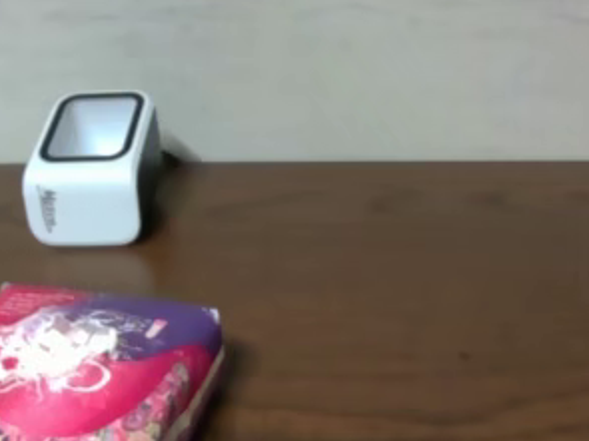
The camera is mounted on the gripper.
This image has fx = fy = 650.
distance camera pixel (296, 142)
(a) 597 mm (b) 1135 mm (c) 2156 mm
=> a
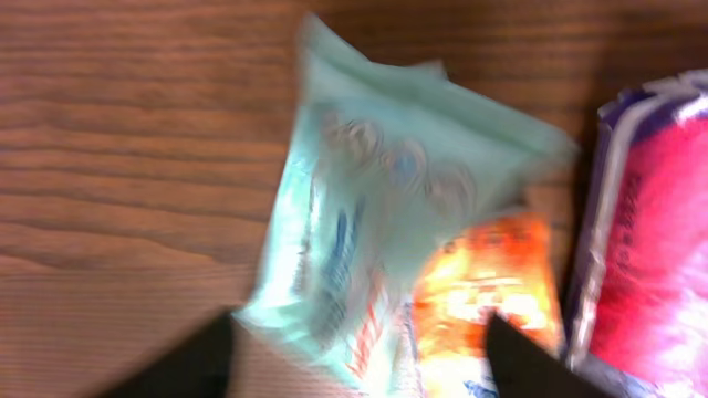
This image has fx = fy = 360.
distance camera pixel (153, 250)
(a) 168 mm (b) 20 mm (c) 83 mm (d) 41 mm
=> a
